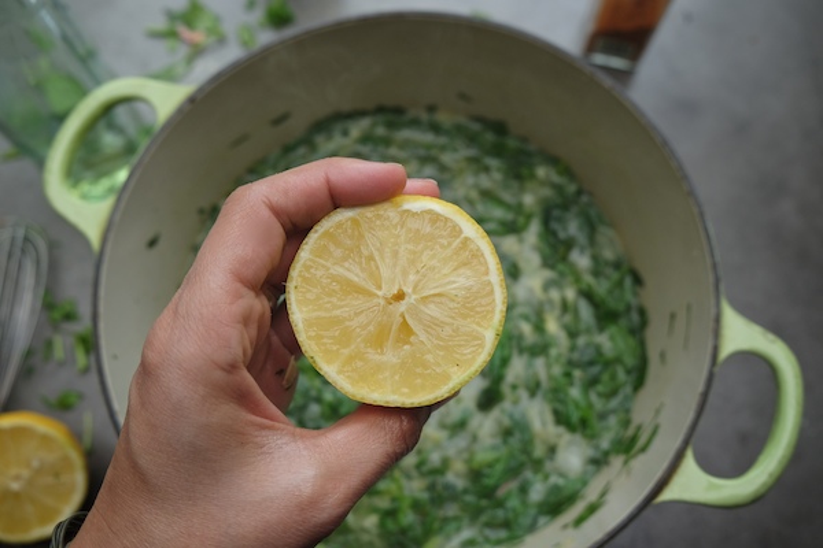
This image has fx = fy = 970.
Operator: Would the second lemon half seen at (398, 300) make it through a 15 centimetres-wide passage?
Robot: Yes.
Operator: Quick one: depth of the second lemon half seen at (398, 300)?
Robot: 29.3 centimetres.
